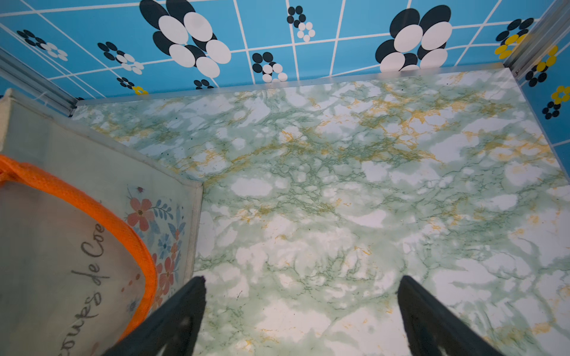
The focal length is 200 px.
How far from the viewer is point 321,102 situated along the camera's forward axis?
1.519ft

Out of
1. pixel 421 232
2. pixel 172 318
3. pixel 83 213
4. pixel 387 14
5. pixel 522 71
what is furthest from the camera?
pixel 522 71

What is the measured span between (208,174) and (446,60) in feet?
1.93

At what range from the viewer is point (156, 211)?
0.29m

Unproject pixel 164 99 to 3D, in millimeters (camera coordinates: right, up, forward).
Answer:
(-350, 186, 528)

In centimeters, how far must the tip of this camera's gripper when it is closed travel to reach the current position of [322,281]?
25.5

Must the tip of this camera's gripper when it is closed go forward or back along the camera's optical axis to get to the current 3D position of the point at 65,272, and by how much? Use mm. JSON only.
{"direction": "forward", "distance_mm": 78}

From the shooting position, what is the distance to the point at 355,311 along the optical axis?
300 mm

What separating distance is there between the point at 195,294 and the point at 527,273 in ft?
1.46

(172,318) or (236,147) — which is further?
(236,147)

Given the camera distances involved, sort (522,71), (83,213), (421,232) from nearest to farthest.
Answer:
(83,213)
(421,232)
(522,71)

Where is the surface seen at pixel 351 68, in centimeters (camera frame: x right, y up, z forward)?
(13.1, 23.7, 47.5)

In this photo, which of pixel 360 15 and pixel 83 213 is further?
pixel 360 15

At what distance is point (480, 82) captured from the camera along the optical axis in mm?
437

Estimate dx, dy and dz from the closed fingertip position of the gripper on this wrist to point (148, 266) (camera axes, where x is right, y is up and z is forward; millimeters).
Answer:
(-173, -49, 137)

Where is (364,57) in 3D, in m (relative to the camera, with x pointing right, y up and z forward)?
(0.154, 0.249, 0.452)

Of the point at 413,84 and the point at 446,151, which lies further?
the point at 413,84

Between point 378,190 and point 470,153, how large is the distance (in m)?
0.19

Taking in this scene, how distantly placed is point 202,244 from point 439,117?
52.7 cm

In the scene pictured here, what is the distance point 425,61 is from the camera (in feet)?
1.51

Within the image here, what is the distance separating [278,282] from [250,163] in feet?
0.73

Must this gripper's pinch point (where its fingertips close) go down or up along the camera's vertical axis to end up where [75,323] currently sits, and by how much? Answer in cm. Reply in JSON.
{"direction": "down", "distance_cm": 7.5}

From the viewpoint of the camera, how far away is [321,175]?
1.285 feet

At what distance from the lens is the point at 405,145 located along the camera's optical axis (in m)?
0.40

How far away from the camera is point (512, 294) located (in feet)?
0.94

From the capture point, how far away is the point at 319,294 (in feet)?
1.03

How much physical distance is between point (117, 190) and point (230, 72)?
1.211ft
